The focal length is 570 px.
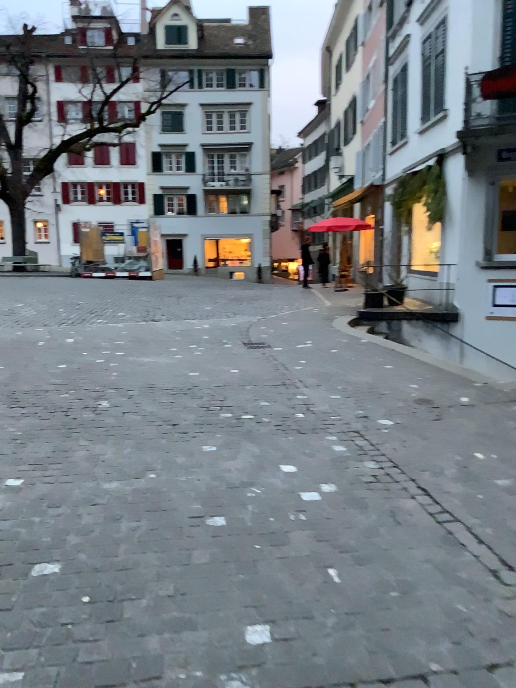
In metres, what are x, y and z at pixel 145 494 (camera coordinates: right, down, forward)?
(-0.59, 0.83, 3.00)

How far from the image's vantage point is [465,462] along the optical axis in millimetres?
3510

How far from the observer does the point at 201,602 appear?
2080 millimetres

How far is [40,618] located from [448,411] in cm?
352

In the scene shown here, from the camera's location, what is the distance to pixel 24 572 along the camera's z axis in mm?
2250

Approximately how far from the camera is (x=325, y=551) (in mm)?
2469

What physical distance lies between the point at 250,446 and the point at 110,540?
57.2 inches

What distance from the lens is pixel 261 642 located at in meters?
1.87

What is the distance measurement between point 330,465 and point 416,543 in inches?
38.4

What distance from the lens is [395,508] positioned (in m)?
2.91

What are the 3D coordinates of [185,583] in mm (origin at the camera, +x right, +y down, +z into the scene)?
(-275, 951, 2195)

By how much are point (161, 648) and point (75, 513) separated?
1.10m

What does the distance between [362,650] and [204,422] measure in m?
2.62

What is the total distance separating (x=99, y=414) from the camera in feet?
14.6

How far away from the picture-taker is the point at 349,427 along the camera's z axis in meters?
4.23

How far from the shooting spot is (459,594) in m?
2.17

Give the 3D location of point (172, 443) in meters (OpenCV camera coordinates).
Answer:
(-0.57, 0.72, 3.84)
